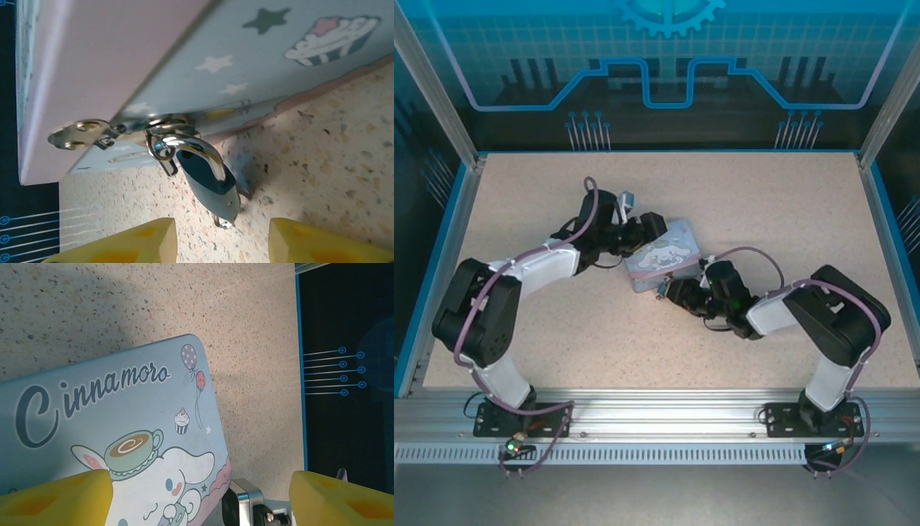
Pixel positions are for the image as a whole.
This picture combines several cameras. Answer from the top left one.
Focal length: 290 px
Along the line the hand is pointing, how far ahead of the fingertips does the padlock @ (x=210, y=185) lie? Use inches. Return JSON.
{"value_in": 0.4}

